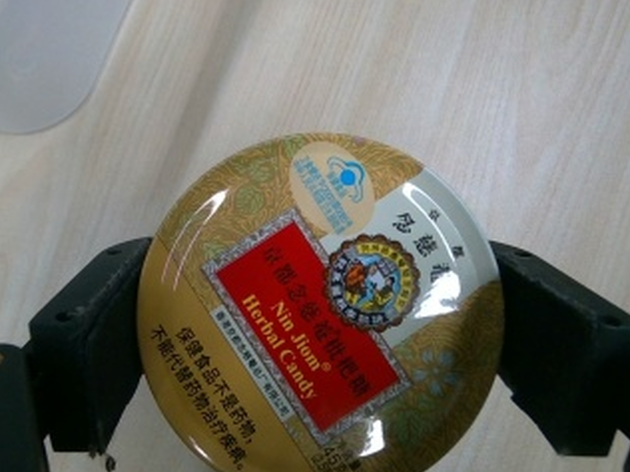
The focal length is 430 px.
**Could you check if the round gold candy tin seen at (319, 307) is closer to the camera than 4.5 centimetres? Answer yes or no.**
No

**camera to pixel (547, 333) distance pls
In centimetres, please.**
Approximately 7.9 centimetres

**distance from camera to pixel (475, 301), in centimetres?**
Approximately 8.0 centimetres

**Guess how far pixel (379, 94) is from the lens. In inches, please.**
Approximately 6.5 inches

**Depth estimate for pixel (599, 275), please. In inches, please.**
Approximately 6.7 inches

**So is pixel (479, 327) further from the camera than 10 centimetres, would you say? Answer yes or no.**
No

